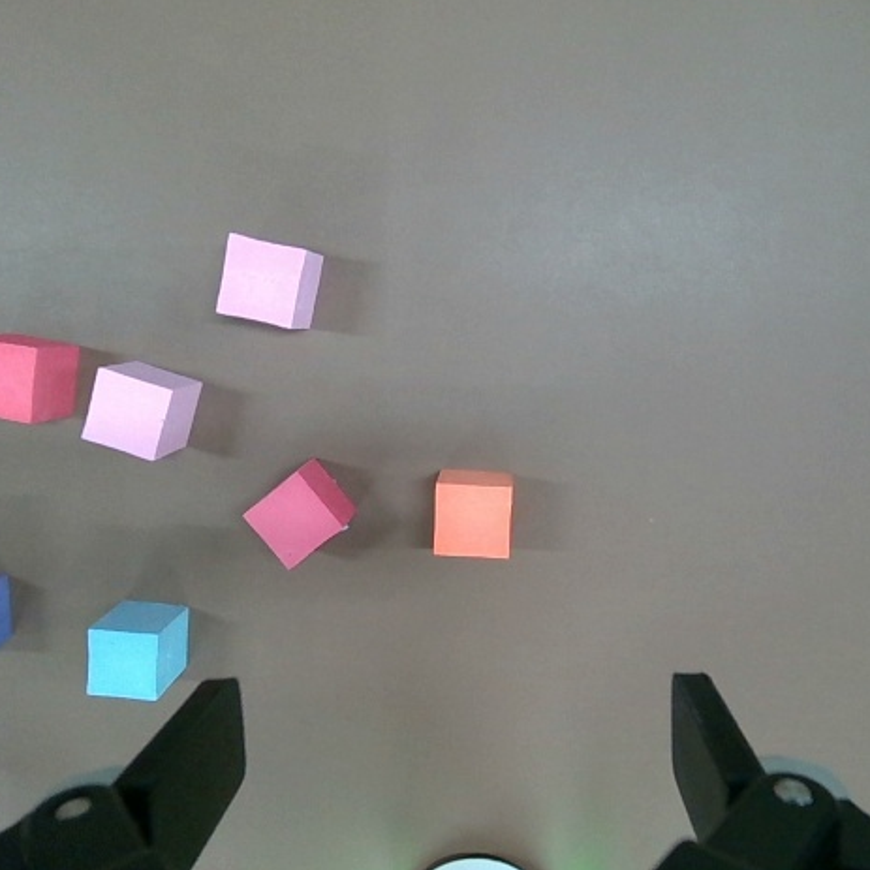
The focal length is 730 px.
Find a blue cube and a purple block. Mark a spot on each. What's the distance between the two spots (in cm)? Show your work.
Blue cube: pixel (139, 641), depth ≈ 59.3 cm
Purple block: pixel (139, 406), depth ≈ 56.6 cm
Gap across the image ≈ 19.3 cm
Depth gap = 59.3 - 56.6 = 2.7 cm
Total distance = √(gap across the image² + depth gap²) = √(19.3² + 2.7²) = 19.5 cm
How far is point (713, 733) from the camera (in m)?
0.12
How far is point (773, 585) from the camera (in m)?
0.65
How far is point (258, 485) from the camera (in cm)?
63.9
